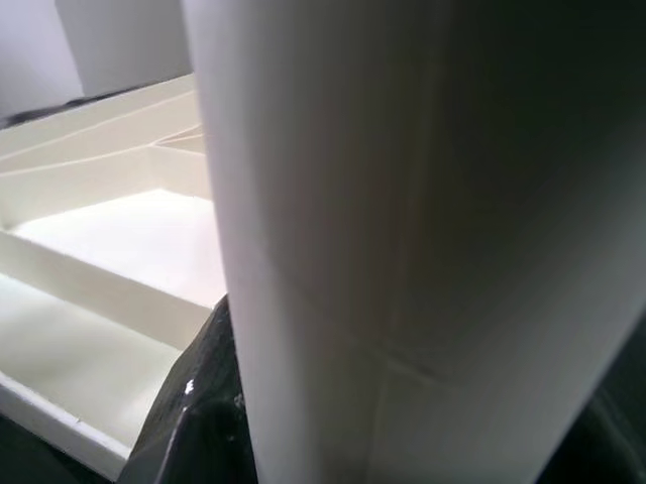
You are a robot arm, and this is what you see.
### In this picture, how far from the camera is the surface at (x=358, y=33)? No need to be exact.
Around 0.04 metres

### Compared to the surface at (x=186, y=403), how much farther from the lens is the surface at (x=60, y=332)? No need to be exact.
Around 0.10 metres

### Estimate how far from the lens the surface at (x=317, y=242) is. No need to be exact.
Around 0.05 metres

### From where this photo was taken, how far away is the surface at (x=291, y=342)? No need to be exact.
Around 0.06 metres

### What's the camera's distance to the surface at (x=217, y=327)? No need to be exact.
Around 0.07 metres

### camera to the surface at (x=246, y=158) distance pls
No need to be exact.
Around 0.05 metres

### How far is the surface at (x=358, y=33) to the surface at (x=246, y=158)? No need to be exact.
Around 0.02 metres

